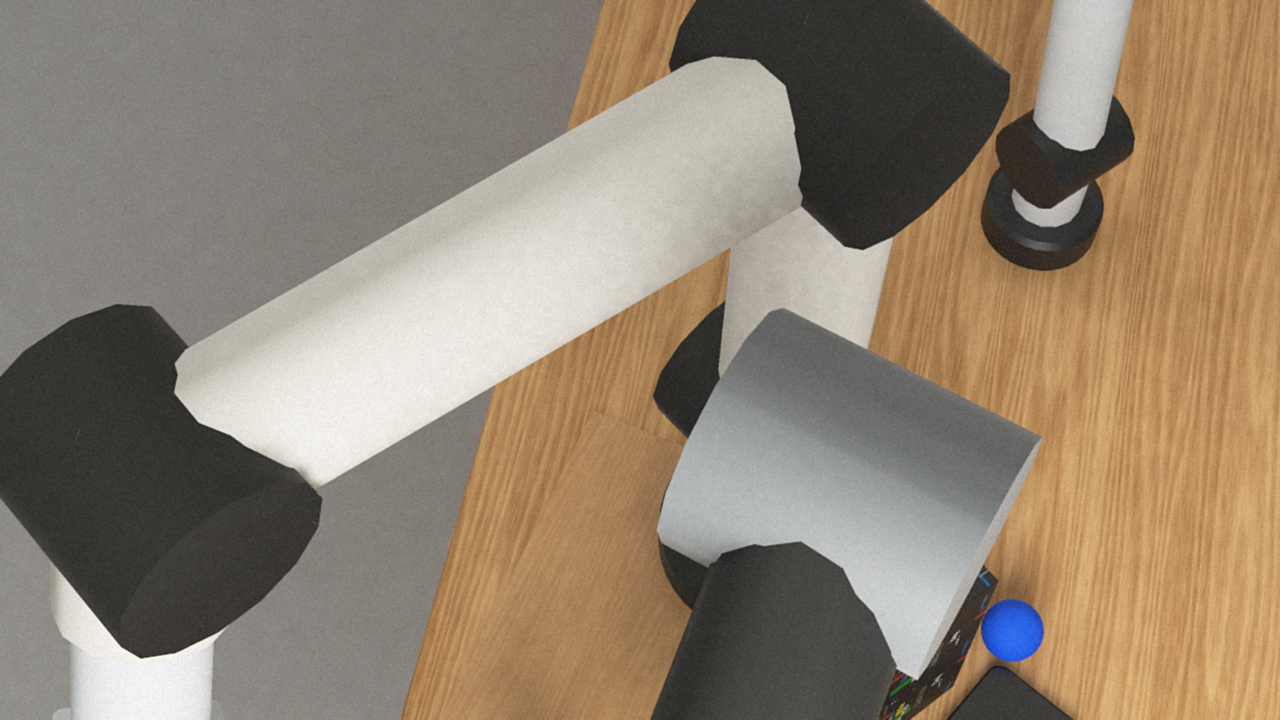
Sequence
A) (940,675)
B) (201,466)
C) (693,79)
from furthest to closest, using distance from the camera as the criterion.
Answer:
(940,675), (693,79), (201,466)

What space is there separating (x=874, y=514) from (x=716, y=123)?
244mm

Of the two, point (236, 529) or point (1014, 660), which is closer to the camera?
point (236, 529)

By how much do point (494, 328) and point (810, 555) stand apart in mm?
221

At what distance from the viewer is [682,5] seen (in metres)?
1.635

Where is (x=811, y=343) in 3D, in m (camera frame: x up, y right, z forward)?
(0.006, 0.061, 0.770)

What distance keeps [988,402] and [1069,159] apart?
0.177m

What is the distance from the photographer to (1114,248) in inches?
60.59

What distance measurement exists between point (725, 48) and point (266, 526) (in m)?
0.285

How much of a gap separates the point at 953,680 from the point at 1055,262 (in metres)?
0.326

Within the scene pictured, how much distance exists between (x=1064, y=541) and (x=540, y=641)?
0.354 meters

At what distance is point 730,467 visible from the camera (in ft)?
2.458

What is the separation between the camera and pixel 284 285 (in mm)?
2459

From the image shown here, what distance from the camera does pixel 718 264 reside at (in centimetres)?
152.6

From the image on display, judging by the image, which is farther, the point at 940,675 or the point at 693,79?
the point at 940,675

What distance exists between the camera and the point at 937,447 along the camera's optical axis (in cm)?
74.3

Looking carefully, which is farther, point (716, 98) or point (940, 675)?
point (940, 675)

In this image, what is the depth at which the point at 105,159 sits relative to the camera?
8.320 ft

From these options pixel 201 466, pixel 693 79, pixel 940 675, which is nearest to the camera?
pixel 201 466

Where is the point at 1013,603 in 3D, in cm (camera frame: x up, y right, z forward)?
(-15.5, 23.8, 136.9)

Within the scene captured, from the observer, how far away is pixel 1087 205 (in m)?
1.514

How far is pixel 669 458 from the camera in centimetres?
145.0

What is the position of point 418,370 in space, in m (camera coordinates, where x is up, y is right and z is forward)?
(-0.004, -0.094, 0.908)
